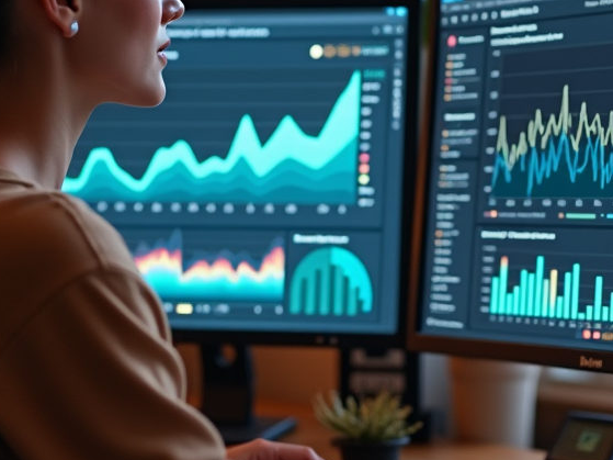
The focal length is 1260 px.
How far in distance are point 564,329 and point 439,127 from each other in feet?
1.04

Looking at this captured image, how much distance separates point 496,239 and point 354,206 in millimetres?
248

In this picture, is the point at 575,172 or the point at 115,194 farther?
the point at 115,194

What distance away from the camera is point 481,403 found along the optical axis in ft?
5.87

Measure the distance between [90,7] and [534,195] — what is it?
595 mm

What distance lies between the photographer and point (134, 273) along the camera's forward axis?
0.88m

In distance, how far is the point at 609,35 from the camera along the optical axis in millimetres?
1368

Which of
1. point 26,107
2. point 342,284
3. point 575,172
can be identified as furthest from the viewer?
point 342,284

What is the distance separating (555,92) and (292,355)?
4.55 ft

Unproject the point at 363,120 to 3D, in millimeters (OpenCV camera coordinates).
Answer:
(75, -145, 1660)

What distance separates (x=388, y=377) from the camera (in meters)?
1.79

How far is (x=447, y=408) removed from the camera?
2.34 metres

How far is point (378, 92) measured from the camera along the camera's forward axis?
65.1 inches

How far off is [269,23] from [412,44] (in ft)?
0.67

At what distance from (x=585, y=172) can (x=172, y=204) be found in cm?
61

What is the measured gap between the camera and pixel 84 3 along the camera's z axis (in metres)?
1.06

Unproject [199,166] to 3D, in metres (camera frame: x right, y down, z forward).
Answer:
(-0.15, -0.09, 1.73)

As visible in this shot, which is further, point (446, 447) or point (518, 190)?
point (446, 447)

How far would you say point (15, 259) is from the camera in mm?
870

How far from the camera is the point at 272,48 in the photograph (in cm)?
170

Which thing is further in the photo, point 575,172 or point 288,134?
point 288,134

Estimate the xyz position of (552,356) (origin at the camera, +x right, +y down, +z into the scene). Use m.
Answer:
(0.27, 0.14, 1.39)

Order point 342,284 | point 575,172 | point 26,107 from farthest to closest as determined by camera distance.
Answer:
point 342,284 > point 575,172 > point 26,107
